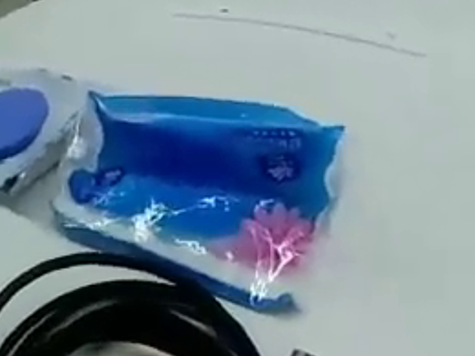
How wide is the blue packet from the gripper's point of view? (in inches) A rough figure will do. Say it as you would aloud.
Three inches.
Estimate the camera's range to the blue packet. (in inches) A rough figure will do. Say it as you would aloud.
Seven inches.
